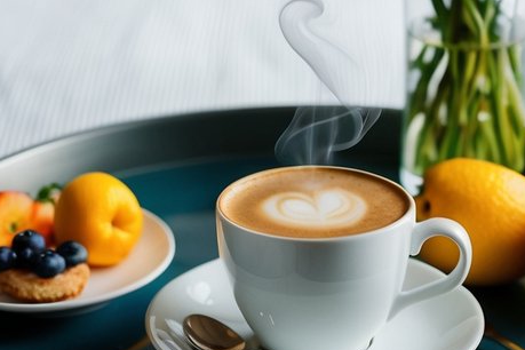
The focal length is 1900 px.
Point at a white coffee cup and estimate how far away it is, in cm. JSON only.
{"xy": [328, 276], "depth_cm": 86.2}
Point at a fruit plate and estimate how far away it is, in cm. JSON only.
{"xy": [94, 294], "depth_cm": 98.5}
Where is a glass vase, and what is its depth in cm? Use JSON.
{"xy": [468, 38], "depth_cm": 105.4}
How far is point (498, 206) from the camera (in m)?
0.996
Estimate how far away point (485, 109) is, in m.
1.070
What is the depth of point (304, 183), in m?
0.921
